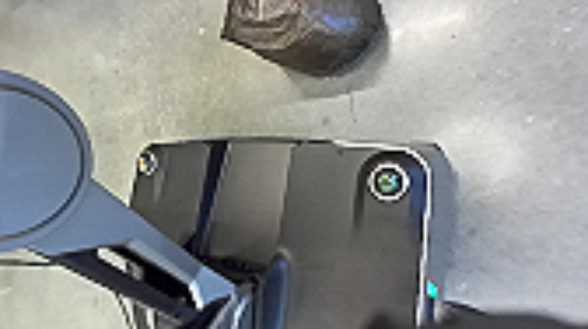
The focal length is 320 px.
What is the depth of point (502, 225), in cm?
62.4
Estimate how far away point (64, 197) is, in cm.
26.6
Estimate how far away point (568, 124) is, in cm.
59.2
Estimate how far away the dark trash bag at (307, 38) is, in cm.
72.5
